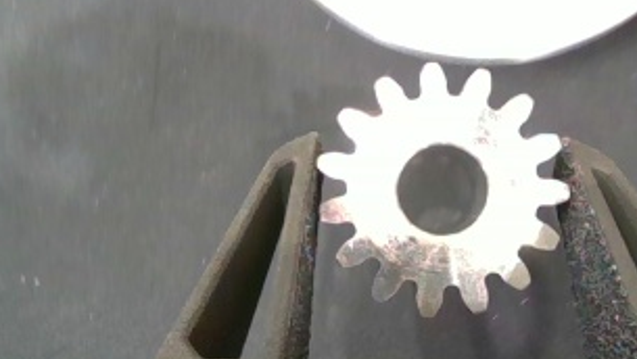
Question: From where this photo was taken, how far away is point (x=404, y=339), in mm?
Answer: 172

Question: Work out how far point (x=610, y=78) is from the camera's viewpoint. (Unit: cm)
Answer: 17.5

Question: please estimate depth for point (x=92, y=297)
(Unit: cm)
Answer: 18.0

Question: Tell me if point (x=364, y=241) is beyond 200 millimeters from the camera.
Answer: No.

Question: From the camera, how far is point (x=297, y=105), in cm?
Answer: 18.2

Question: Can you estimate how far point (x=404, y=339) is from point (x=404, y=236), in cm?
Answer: 7.3

